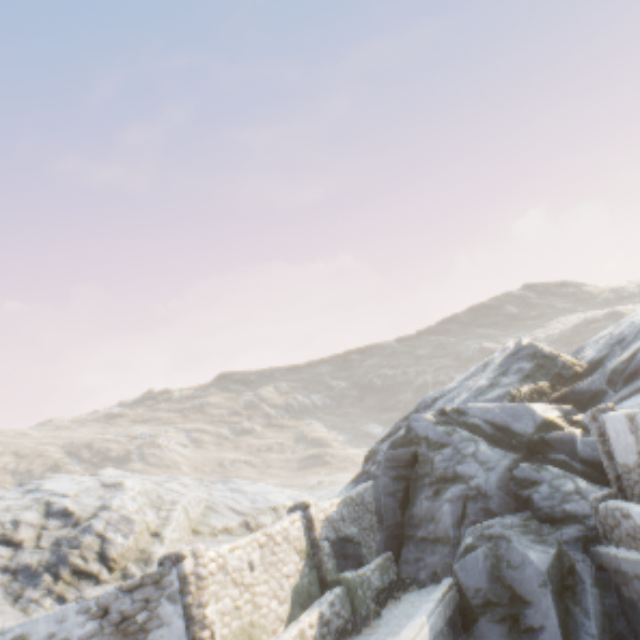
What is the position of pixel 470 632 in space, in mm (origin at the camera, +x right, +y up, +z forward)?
(3992, -7675, 18625)

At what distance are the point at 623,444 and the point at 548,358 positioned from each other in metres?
12.6

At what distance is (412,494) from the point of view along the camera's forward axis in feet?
77.6

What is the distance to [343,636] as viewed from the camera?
18.4 metres

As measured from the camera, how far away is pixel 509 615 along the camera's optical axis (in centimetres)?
1854

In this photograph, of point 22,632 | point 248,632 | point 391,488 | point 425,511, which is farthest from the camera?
point 391,488

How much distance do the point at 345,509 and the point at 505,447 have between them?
5.48m

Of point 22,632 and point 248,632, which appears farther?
point 248,632

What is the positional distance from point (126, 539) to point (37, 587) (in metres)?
2.66

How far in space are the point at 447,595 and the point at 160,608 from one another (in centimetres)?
773

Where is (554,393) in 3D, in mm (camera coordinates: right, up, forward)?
(10149, -3039, 29155)

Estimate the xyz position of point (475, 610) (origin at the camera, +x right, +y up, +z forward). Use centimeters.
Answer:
(419, -732, 1896)

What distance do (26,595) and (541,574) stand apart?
13.3 meters

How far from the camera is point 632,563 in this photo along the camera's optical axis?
16.2 meters

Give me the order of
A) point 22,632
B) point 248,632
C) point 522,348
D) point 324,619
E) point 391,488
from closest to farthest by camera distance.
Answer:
point 22,632
point 248,632
point 324,619
point 391,488
point 522,348

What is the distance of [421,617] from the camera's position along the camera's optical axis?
56.6ft

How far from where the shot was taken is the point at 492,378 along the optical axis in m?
28.7

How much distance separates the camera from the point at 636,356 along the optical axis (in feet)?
90.5

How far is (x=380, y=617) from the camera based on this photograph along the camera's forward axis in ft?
63.1

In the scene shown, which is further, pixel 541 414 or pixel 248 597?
pixel 541 414

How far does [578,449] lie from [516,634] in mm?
5712

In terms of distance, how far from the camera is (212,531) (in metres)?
26.5

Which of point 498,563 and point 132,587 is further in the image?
point 498,563
